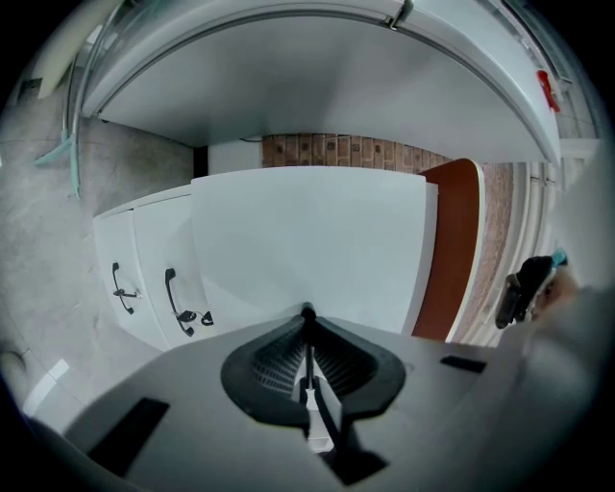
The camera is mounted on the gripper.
> How far off is the spot at [434, 263] from whoever took this picture, in centimetres? Round it. Write numbers in words.
sixteen centimetres
> Calculate the distance from the spot at [434, 263] to the spot at [330, 251]. Use centimetres. Round it. Write numbers in words.
seventeen centimetres
> In this picture, how far from the camera is the spot at [342, 304], in centimetres? Round it. Write numbers in words.
twelve centimetres
